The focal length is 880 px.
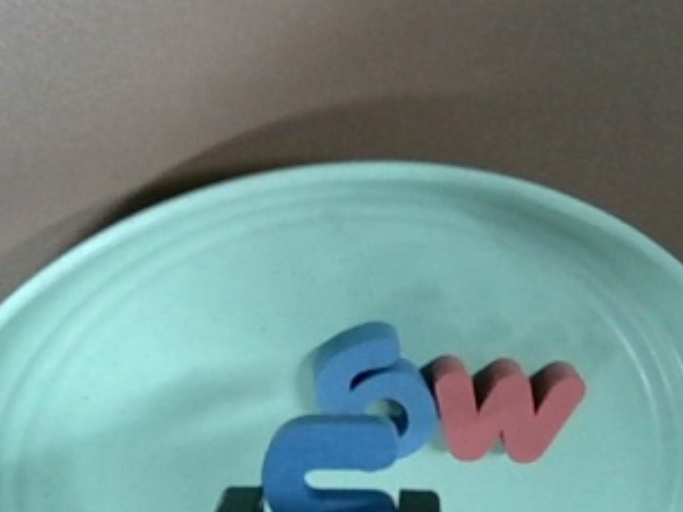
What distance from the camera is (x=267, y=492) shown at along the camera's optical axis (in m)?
0.15

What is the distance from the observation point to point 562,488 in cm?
22.2

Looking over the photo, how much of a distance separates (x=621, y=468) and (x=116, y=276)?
13.2 cm

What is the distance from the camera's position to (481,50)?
179 millimetres

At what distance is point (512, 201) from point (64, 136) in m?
0.09

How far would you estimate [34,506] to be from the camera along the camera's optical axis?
208 mm

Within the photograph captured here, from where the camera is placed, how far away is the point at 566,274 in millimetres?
192

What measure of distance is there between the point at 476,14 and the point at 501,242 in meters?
0.05

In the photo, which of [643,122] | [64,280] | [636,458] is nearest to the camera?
[64,280]

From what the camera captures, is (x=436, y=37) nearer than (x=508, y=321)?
Yes

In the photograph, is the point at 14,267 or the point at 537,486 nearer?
the point at 14,267

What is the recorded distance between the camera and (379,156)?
0.613 feet

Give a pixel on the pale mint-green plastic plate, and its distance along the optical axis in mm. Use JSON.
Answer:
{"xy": [59, 384], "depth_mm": 196}

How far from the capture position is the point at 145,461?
210mm

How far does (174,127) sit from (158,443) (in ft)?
0.25

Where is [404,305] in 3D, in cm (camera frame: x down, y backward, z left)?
(1.1, -19.6, -1.4)

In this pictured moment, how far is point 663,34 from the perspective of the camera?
181 mm

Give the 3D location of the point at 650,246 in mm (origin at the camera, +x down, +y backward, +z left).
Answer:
(-2, -170, -61)
